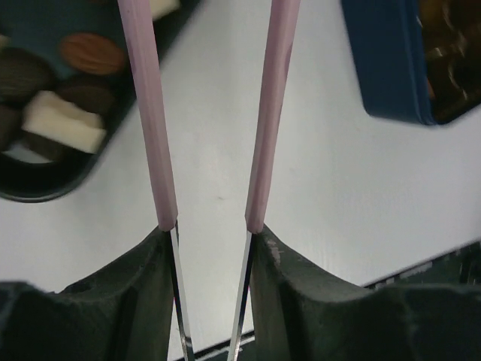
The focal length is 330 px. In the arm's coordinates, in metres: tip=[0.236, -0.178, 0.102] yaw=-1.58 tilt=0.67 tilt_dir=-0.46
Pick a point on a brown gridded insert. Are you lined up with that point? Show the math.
Brown gridded insert: at (475, 30)
Spot straight below the gripper: (171, 173)
Offset right in the image ≈ 0.214 m
Offset up in the image ≈ 0.097 m
Image right, in the arm's axes = (cos(yaw), sin(yaw)) = (cos(-1.58), sin(-1.58)) = (-0.009, -1.000)
Image up, in the arm's axes = (-sin(yaw), cos(yaw)) = (1.000, -0.009)
Move = offset right * image right + offset up * image up = 0.214 * (-0.009, -1.000) + 0.097 * (1.000, -0.009) = (0.095, -0.215) m
New position = tip + move = (0.236, -0.178) + (0.095, -0.215) = (0.331, -0.393) m
Distance to move = sqrt(0.095^2 + (-0.215)^2) = 0.235 m
Lined up (within 0.02 m)? 0.235 >= 0.02, so no
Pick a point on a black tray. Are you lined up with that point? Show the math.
Black tray: at (34, 22)
Spot straight below the gripper: (171, 173)
Offset right in the image ≈ -0.073 m
Offset up in the image ≈ 0.095 m
Image right, in the arm's axes = (cos(yaw), sin(yaw)) = (cos(-1.58), sin(-1.58)) = (-0.009, -1.000)
Image up, in the arm's axes = (-sin(yaw), cos(yaw)) = (1.000, -0.009)
Move = offset right * image right + offset up * image up = -0.073 * (-0.009, -1.000) + 0.095 * (1.000, -0.009) = (0.096, 0.072) m
New position = tip + move = (0.236, -0.178) + (0.096, 0.072) = (0.332, -0.106) m
Distance to move = sqrt(0.096^2 + 0.072^2) = 0.120 m
Lined up (within 0.02 m)? 0.120 >= 0.02, so no
